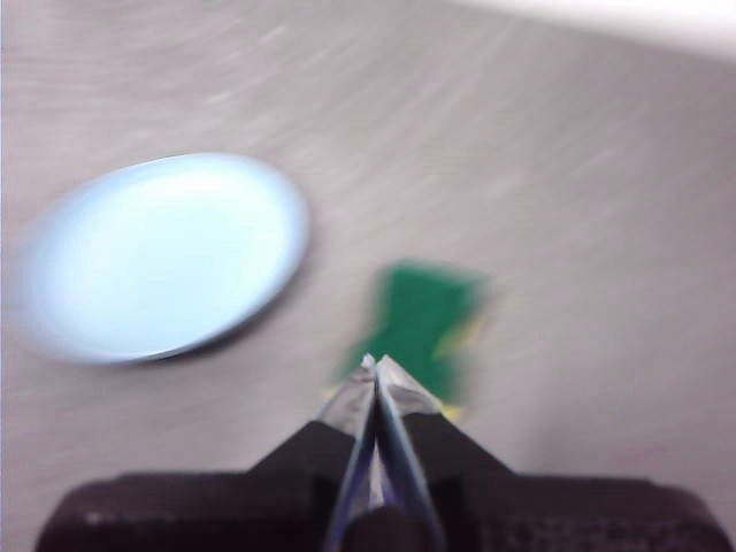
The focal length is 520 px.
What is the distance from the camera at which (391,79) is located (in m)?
0.573

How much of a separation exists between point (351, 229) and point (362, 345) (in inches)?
4.54

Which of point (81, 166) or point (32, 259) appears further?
point (81, 166)

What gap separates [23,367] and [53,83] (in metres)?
0.379

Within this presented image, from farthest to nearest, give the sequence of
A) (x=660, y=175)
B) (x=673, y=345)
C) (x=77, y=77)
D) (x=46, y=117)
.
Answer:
(x=77, y=77), (x=46, y=117), (x=660, y=175), (x=673, y=345)

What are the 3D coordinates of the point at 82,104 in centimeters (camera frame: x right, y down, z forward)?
(-31.5, -18.2, 55.6)

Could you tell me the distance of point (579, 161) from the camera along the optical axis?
48.0 cm

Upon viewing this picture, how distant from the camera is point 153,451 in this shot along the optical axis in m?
0.320

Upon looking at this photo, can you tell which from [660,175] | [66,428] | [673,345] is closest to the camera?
[66,428]

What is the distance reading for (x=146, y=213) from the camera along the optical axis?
43.9cm

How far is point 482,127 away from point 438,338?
260mm

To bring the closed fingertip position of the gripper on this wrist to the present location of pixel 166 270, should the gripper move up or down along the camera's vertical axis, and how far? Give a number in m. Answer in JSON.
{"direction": "up", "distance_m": 0.029}

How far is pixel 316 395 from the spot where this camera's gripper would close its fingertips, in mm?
219

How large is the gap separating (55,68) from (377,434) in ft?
2.210

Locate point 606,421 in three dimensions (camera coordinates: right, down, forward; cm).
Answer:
(14.3, 9.2, 32.4)

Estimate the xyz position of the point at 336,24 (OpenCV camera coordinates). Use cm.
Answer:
(-5.1, -31.4, 65.4)

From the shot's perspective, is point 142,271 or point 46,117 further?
point 46,117

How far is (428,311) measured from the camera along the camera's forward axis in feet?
1.193

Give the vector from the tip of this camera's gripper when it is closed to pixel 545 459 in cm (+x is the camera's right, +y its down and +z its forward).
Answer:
(10.1, 8.5, 17.7)

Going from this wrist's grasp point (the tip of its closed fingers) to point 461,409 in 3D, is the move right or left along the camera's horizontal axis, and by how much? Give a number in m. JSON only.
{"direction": "right", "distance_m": 0.054}

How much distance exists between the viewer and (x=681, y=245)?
412mm

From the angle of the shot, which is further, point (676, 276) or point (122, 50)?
point (122, 50)

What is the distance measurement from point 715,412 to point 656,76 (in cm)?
39.1

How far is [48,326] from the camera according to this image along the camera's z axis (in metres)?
0.358

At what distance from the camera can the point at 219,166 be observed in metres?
0.457

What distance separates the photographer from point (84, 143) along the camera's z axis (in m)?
0.514

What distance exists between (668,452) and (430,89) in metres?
0.412
